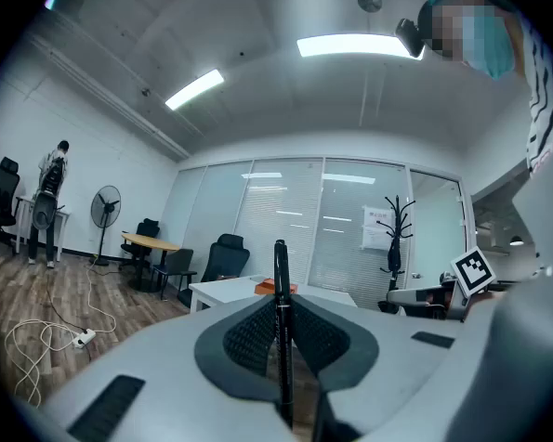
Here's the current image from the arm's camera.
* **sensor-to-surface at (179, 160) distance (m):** 3.00
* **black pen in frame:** True
